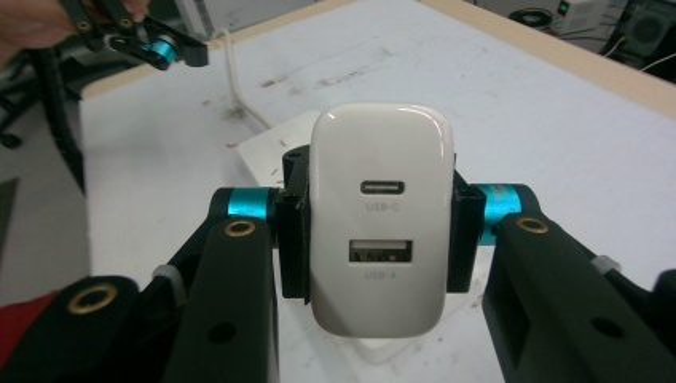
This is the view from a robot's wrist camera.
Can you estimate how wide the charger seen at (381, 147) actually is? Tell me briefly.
Close to 0.033 m.
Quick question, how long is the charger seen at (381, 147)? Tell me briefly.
That's around 0.057 m.
